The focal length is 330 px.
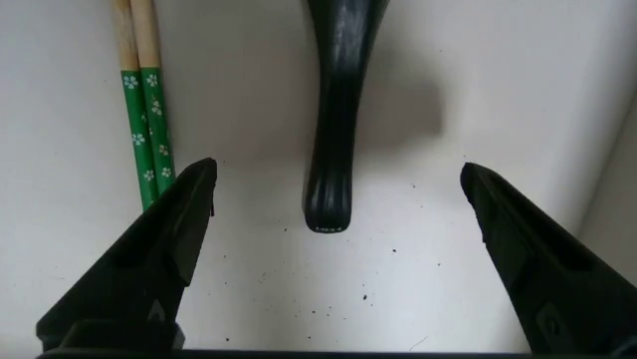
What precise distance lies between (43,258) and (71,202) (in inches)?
1.33

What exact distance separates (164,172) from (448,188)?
139mm

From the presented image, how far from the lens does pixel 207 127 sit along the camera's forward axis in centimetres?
15.2

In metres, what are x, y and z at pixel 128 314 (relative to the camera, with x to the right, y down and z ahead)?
(-0.037, 0.027, 0.064)

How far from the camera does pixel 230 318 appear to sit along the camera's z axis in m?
0.181

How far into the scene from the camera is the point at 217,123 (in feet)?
0.500

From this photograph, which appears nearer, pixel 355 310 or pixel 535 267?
pixel 535 267

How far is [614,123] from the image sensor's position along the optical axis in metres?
0.157

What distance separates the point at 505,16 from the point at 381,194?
97 mm

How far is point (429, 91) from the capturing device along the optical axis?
150 mm

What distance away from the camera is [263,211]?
0.167 metres

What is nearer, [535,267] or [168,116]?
[535,267]

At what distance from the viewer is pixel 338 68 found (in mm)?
133

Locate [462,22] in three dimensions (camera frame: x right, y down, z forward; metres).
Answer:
(0.063, -0.068, 0.142)

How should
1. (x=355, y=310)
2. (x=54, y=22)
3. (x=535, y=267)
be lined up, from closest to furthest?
(x=535, y=267), (x=54, y=22), (x=355, y=310)

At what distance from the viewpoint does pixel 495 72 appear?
15.1cm

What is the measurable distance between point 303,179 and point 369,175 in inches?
1.30

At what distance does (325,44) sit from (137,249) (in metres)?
0.100

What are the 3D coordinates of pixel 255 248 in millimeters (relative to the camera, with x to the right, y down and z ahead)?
(-33, 37, 172)

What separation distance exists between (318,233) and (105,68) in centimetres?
12.4

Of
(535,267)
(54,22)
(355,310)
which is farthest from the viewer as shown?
(355,310)

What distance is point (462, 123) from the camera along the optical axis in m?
0.158
